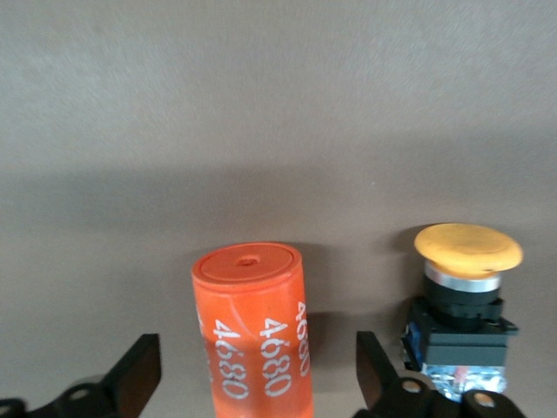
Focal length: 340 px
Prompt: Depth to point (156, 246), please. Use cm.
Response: 16.1

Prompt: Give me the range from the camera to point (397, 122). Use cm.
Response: 14.0

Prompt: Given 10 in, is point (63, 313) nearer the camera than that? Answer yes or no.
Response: yes

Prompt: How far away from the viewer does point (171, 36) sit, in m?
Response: 0.136

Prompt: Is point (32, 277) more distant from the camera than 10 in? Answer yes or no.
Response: no

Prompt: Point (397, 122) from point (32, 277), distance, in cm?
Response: 19.0

